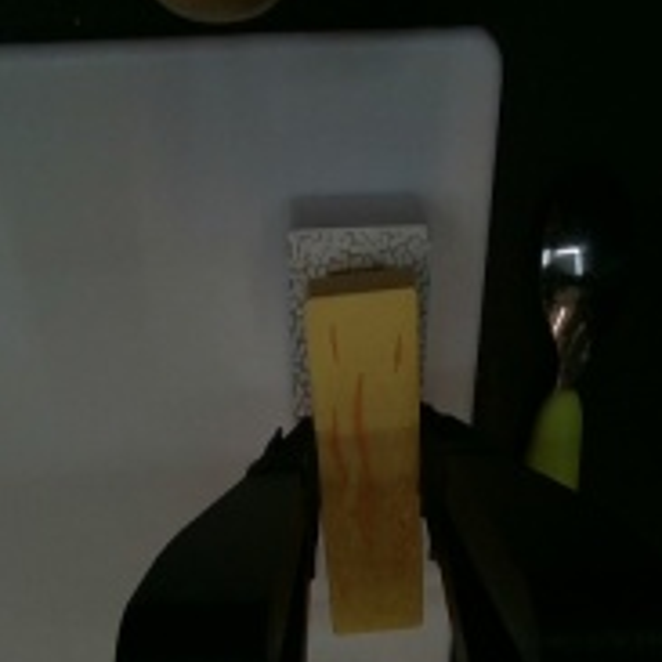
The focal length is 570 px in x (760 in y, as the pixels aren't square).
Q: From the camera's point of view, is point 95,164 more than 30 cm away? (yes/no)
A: No.
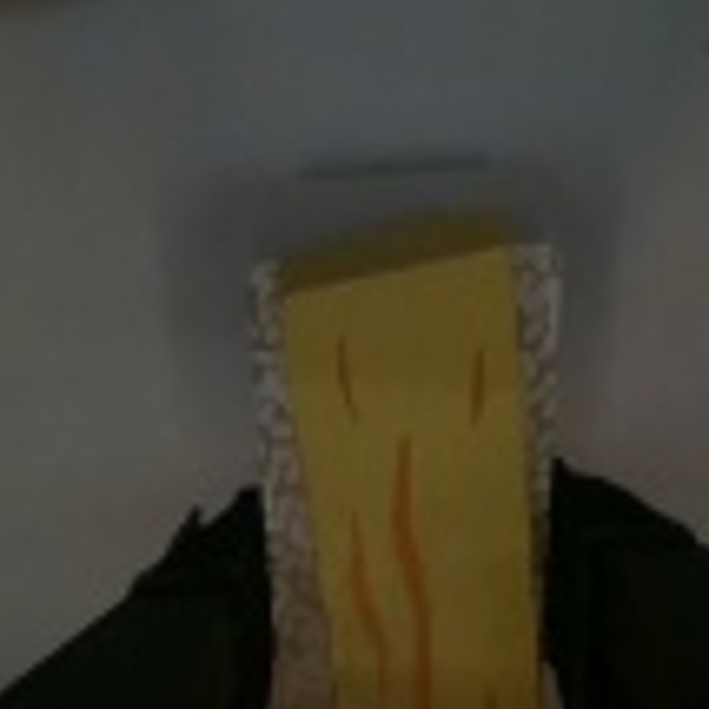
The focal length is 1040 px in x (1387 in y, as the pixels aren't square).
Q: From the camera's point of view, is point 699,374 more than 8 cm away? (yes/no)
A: Yes.
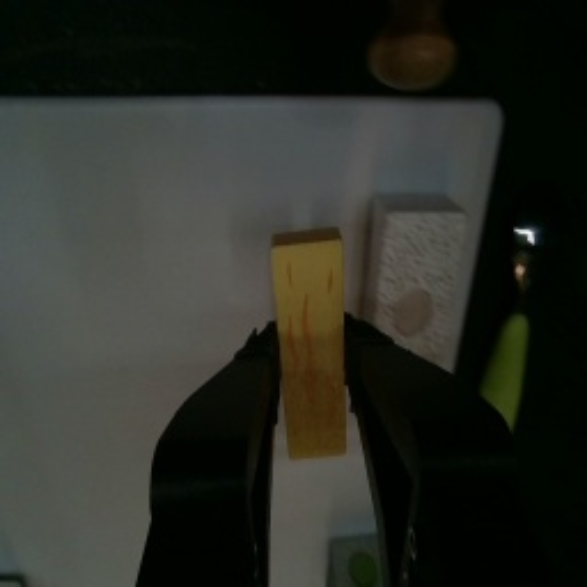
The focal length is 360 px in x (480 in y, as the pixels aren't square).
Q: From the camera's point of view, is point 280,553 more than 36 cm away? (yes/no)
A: No.
